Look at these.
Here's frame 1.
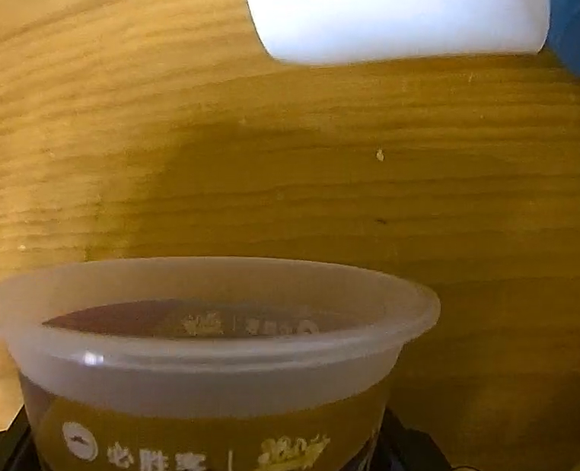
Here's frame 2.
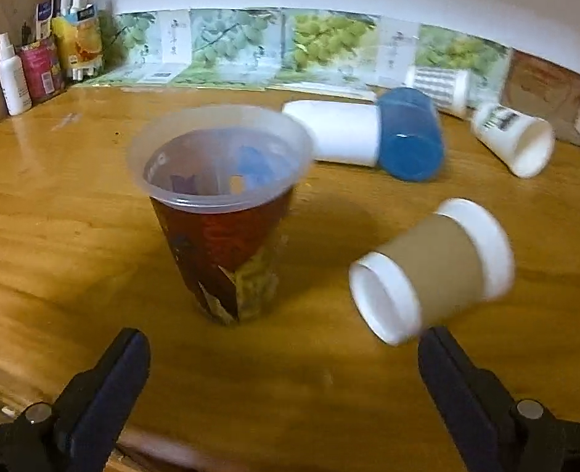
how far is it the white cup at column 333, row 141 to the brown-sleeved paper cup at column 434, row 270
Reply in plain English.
It's about 169 millimetres.
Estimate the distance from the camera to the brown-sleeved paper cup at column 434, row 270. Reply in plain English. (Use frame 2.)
199 millimetres from the camera.
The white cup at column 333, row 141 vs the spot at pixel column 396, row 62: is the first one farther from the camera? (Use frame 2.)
no
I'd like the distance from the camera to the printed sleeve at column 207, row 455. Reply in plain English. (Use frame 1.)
Its depth is about 55 millimetres.
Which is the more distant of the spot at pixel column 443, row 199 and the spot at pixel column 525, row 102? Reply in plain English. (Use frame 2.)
Farther: the spot at pixel column 525, row 102
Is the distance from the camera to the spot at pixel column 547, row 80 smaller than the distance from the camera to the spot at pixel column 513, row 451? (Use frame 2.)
no
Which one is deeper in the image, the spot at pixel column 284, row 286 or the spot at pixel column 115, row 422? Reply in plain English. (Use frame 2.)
The spot at pixel column 284, row 286 is further.
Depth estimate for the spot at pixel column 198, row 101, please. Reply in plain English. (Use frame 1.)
Looks like 173 millimetres.
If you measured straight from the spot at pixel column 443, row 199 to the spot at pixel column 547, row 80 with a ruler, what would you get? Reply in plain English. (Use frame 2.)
Approximately 374 millimetres.
